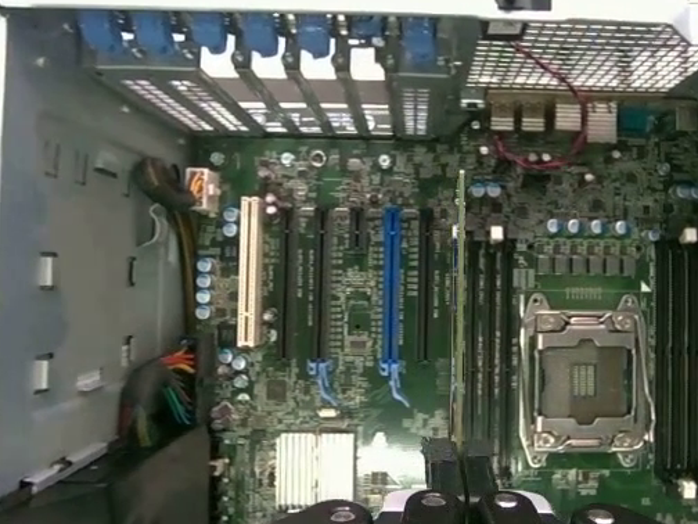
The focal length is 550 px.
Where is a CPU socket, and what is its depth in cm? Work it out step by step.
Position in the image: (585, 402)
Endpoints: (586, 311), (586, 451)
Apparent size = 451 - 311 = 140 px
Physical size: about 8.3 cm
Distance from the camera = focal length * physical size / apparent size = 550 * 8.3 / 140 = 32.6 cm
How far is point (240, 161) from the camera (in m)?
0.33
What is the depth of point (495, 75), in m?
0.28
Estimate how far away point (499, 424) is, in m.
0.32
